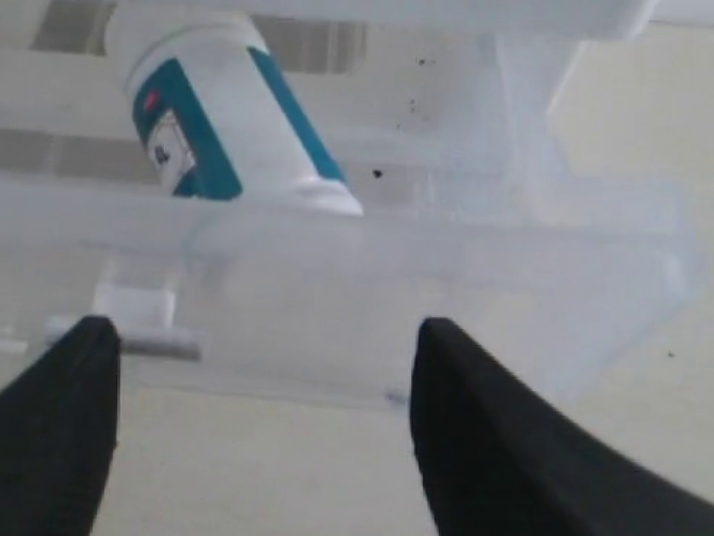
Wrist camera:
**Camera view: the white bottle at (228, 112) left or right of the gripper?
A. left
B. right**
A.

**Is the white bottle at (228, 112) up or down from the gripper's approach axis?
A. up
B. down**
A.

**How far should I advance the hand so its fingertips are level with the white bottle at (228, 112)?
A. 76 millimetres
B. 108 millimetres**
A.

